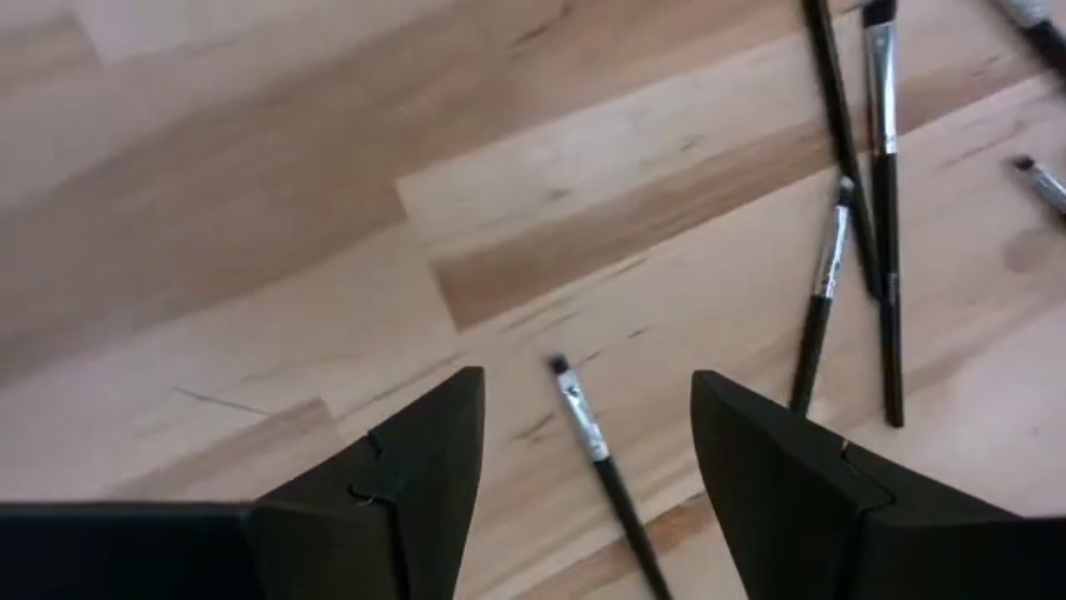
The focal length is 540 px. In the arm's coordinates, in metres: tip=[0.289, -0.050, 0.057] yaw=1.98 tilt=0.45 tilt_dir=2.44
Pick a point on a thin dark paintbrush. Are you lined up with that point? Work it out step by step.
Thin dark paintbrush: pixel (568, 382)
Where the gripper would land: (501, 346)
Offset right in the picture ≈ 0.020 m
Offset up in the picture ≈ -0.013 m
Picture right, in the arm's axes = (cos(yaw), sin(yaw)) = (cos(1.98), sin(1.98)) = (-0.398, 0.917)
Picture up, in the arm's axes = (-sin(yaw), cos(yaw)) = (-0.917, -0.398)
Move = offset right × picture right + offset up × picture up = 0.020 × (-0.398, 0.917) + (-0.013) × (-0.917, -0.398) = (0.004, 0.024) m
New position = tip + move = (0.289, -0.050) + (0.004, 0.024) = (0.293, -0.026) m
Length of the move = √(0.004² + 0.024²) = 0.024 m
Lined up (within 0.02 m)? 0.024 ≥ 0.02, so no
